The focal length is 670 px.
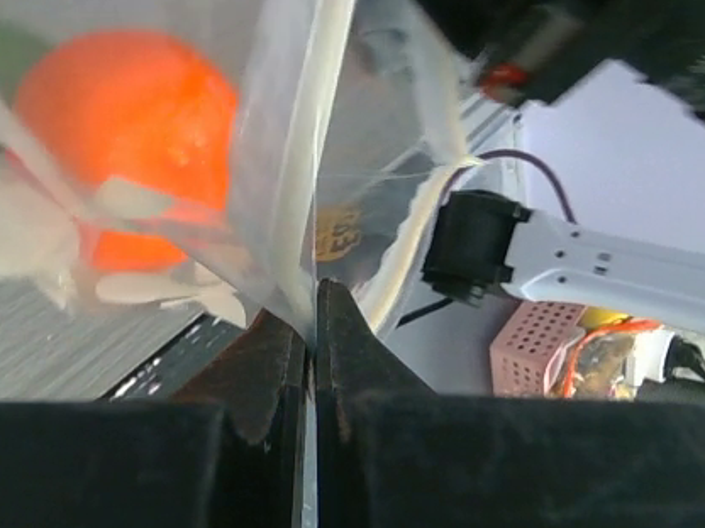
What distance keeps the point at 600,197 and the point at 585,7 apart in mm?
710

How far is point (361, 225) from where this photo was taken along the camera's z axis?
1.428 ft

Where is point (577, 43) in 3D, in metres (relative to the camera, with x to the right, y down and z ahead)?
(0.055, -0.055, 0.163)

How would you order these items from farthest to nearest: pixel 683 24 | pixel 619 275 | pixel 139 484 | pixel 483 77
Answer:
pixel 619 275
pixel 483 77
pixel 683 24
pixel 139 484

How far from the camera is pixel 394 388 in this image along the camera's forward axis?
0.085 m

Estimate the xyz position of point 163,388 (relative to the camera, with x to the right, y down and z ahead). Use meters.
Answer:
(-0.130, 0.085, 0.457)

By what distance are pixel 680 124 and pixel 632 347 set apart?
0.338 m

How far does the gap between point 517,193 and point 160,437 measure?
2.842 feet

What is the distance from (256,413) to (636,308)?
444mm

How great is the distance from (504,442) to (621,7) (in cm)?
14.1

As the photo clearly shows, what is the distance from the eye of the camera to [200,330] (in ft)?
1.550

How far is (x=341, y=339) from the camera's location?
103 mm

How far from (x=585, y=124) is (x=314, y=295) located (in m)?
0.734

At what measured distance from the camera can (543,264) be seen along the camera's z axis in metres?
0.495

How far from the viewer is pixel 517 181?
0.855m

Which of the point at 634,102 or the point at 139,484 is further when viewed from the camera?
the point at 634,102

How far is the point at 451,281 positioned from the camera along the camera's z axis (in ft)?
1.751

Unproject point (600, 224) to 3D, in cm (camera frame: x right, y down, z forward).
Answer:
(30.8, -5.1, 84.1)

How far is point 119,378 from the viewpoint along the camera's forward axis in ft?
1.392

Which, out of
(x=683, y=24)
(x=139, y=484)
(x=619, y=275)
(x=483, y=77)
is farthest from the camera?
(x=619, y=275)

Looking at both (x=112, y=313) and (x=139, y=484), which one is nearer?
(x=139, y=484)

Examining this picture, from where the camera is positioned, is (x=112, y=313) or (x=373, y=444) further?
(x=112, y=313)

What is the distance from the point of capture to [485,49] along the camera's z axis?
7.53 inches
